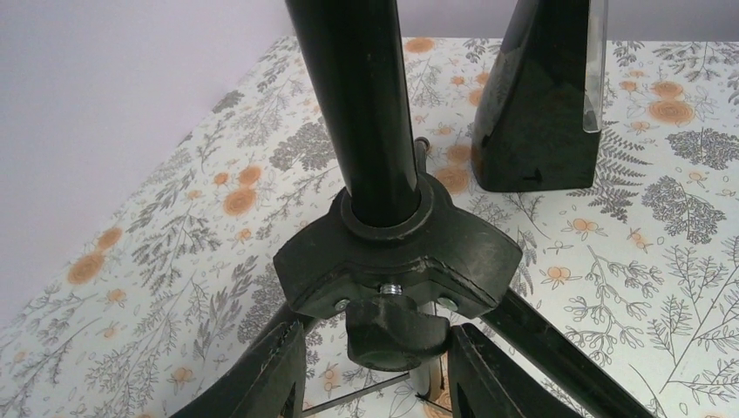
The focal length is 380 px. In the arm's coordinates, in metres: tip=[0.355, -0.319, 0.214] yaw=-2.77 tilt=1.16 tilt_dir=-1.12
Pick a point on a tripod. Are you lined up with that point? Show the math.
Tripod: pixel (396, 252)
Going straight down, the gripper lands at: (378, 344)
Offset right in the picture: about 0.007 m
Offset up in the picture: about 0.018 m
Picture right, in the arm's axes = (cos(yaw), sin(yaw)) = (cos(-2.77), sin(-2.77)) = (-0.932, -0.363)
Picture up, in the arm's axes = (-sin(yaw), cos(yaw)) = (0.363, -0.932)
Move = offset right * picture right + offset up * picture up = 0.007 * (-0.932, -0.363) + 0.018 * (0.363, -0.932) = (0.000, -0.019) m
Target = tip + move = (0.355, -0.319) + (0.000, -0.019) = (0.355, -0.338) m
Distance to move = sqrt(0.000^2 + (-0.019)^2) = 0.019 m
Lined up (within 0.02 m)? 0.019 < 0.02, so yes
